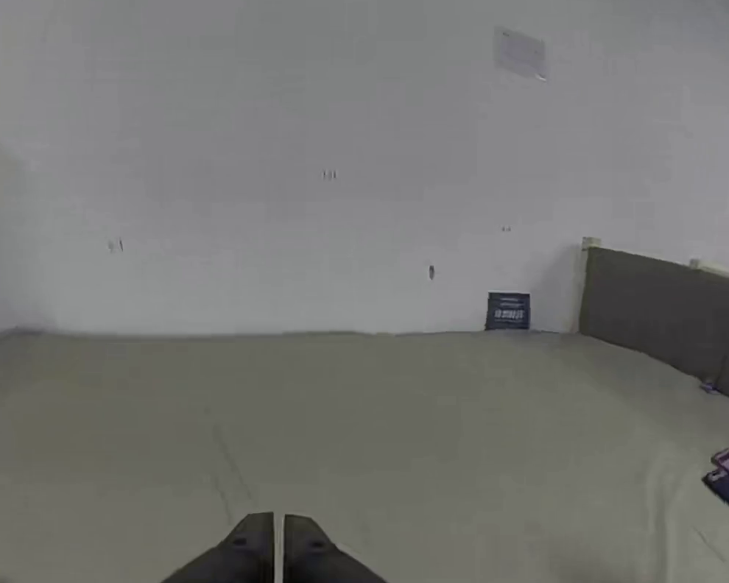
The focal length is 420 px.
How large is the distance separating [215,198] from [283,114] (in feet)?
1.05

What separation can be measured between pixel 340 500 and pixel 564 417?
0.50m

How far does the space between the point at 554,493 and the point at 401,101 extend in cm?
113.2

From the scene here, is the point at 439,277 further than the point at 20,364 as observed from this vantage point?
Yes

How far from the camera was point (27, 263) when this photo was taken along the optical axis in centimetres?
100.8

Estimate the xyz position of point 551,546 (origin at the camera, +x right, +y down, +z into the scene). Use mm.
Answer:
(231, 280, 398)

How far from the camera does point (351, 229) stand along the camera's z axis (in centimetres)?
125.7

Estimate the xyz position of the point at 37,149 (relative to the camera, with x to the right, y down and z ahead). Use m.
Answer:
(-0.958, -0.476, 0.961)

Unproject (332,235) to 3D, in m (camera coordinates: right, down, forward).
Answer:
(-0.093, -0.169, 1.245)

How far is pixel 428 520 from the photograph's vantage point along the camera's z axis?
1.444 ft

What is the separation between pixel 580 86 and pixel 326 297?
1270 mm

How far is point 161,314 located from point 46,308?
393mm

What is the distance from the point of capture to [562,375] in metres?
0.97

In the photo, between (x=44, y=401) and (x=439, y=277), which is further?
(x=439, y=277)

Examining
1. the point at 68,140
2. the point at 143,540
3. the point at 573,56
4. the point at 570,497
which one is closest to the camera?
the point at 143,540

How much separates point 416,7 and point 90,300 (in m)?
1.40

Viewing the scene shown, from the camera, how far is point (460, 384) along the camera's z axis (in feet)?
2.88

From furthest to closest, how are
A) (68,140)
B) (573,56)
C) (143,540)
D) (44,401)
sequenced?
(573,56), (68,140), (44,401), (143,540)

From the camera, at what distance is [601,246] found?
1.43 meters

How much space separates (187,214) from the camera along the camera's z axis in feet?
3.69

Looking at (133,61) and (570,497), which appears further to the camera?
(133,61)

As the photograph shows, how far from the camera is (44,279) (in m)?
1.03

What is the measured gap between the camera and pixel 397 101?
48.35 inches
